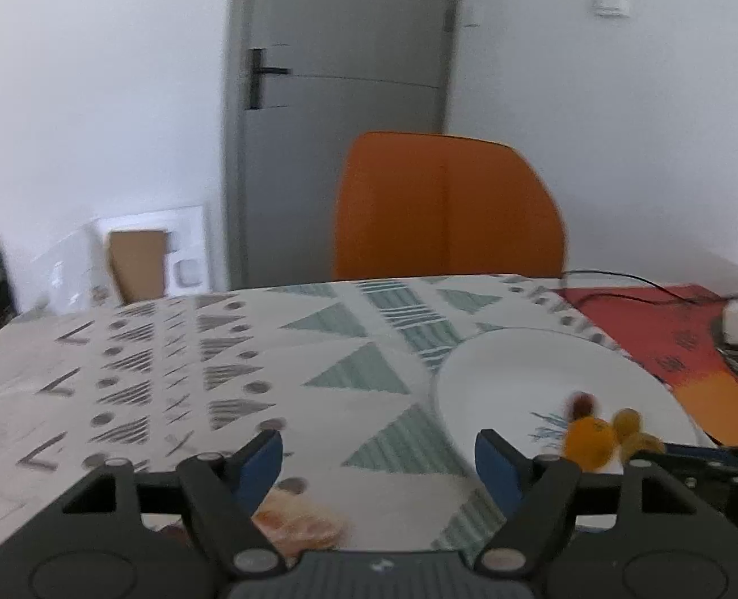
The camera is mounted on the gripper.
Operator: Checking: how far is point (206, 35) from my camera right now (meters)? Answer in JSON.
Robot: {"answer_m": 1.216}
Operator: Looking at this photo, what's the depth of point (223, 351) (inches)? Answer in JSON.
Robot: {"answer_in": 13.7}
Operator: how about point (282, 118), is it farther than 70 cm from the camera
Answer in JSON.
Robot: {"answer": true}
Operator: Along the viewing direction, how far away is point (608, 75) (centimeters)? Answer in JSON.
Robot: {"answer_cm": 83.9}
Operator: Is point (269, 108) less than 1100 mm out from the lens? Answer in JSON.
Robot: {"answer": false}
